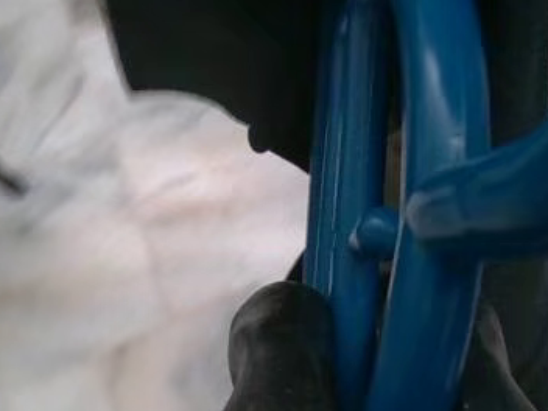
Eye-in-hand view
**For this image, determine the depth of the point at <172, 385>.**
Approx. 0.825m

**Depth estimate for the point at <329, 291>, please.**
Approx. 0.088m

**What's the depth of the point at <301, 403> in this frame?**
Approx. 0.063m

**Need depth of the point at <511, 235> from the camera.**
Approx. 0.063m

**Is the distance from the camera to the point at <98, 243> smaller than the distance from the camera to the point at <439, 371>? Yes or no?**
No

